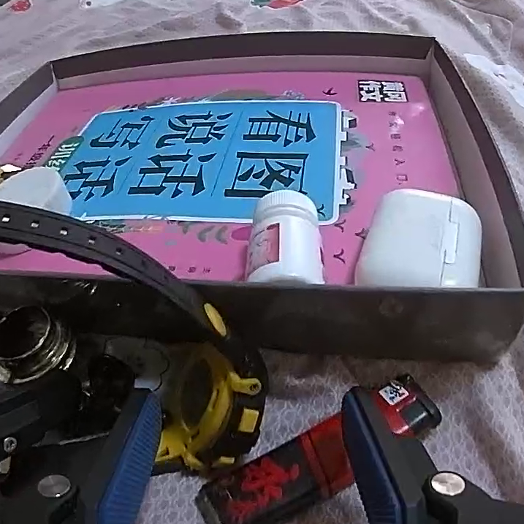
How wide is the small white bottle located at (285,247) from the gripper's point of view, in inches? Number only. 1.0
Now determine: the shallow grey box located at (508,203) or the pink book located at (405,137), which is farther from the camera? pink book
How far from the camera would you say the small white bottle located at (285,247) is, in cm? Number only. 14.5
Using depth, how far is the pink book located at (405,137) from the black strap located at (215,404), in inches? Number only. 7.1
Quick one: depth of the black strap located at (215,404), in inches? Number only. 5.1
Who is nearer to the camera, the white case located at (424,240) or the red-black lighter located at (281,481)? red-black lighter
